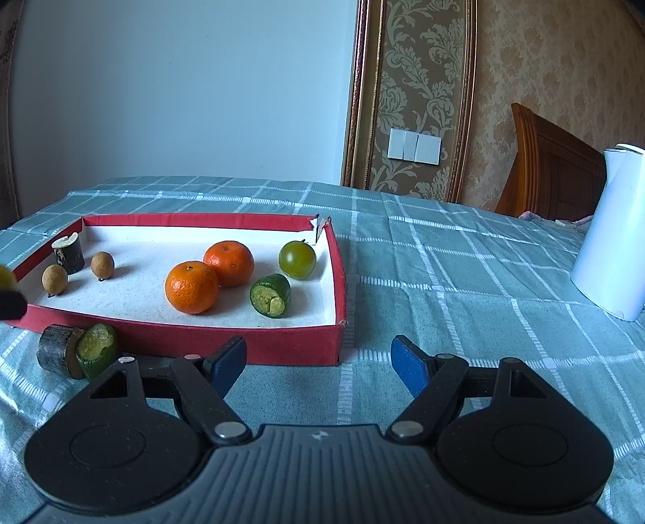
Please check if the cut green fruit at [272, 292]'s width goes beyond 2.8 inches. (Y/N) N.
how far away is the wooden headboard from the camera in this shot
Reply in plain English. Its depth is about 34.5 inches.
